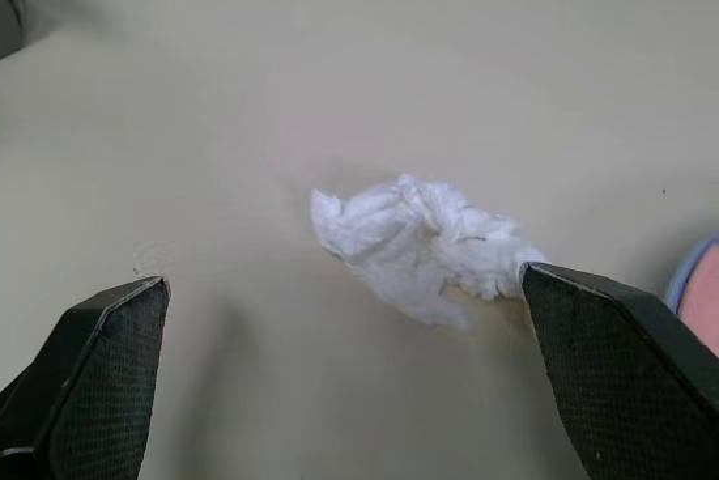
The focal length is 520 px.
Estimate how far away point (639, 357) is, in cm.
6.5
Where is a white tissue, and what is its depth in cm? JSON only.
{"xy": [409, 236], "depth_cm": 12.9}
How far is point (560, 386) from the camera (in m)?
0.09
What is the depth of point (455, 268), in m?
0.13
